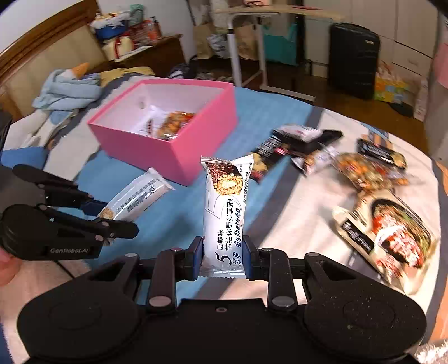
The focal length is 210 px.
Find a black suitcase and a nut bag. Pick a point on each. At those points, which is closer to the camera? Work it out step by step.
Black suitcase: at (353, 44), depth: about 86.2 cm
Nut bag: at (227, 177), depth: about 15.4 cm
Depths: 15.4 < 86.2
Closer: nut bag
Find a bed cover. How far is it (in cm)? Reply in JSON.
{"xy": [288, 209], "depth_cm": 31.6}
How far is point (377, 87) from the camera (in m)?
1.050
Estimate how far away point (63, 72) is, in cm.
67.8
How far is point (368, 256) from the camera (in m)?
0.215
